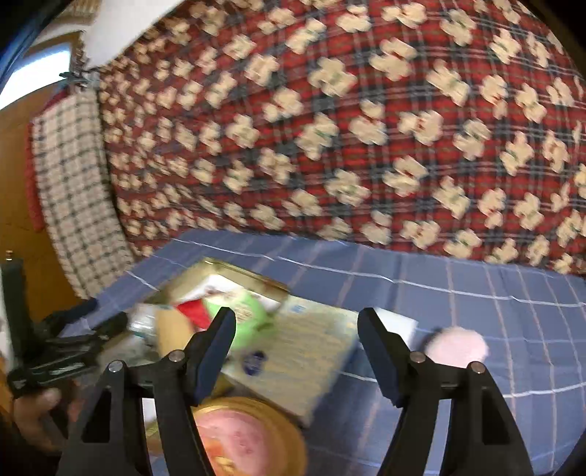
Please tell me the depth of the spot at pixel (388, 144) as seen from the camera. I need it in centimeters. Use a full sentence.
From the viewpoint of this photo, the spot at pixel (388, 144) is 32.1 centimeters away.
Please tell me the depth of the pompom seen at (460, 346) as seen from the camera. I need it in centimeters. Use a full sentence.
From the viewpoint of this photo, the pompom seen at (460, 346) is 17.7 centimeters away.
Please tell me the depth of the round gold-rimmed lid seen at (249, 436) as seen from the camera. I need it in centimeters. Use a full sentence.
From the viewpoint of this photo, the round gold-rimmed lid seen at (249, 436) is 13.0 centimeters away.
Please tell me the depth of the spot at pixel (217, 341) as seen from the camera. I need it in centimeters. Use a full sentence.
From the viewpoint of this photo, the spot at pixel (217, 341) is 8.9 centimeters away.
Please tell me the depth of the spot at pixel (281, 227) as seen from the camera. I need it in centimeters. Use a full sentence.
From the viewpoint of this photo, the spot at pixel (281, 227) is 51.7 centimeters away.
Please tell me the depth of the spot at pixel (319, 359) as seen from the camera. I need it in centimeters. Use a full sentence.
From the viewpoint of this photo, the spot at pixel (319, 359) is 18.8 centimeters away.
